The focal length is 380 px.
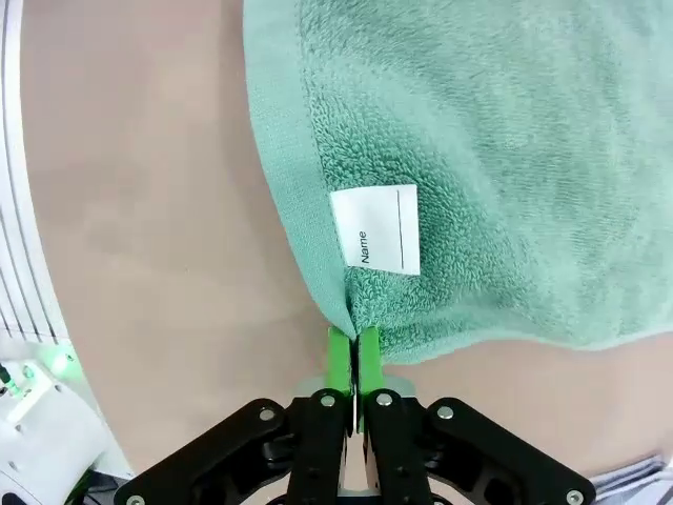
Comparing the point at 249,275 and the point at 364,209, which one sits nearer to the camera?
the point at 364,209

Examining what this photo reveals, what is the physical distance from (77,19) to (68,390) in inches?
15.92

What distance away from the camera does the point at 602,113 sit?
0.13 meters

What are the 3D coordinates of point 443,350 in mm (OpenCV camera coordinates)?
(46, 40, 161)

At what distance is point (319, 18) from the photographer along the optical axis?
117 mm

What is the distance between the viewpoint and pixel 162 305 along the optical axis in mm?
168

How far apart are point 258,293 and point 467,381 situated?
118 millimetres

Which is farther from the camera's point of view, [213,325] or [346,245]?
[213,325]

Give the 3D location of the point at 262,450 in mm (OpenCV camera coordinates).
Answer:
(-20, 51, 92)

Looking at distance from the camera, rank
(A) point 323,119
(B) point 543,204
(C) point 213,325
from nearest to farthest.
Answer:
(A) point 323,119 < (B) point 543,204 < (C) point 213,325

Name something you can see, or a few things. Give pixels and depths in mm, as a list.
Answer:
- towel (474, 158): 138 mm
- white name label (375, 229): 135 mm

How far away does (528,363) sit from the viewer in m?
0.19

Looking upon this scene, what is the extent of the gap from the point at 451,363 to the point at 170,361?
0.475ft

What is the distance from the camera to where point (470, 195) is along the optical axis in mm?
137

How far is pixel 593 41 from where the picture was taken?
119 mm

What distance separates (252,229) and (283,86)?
6.0 centimetres

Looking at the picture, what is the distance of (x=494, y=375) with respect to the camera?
0.615 ft

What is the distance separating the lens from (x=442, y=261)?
0.14m
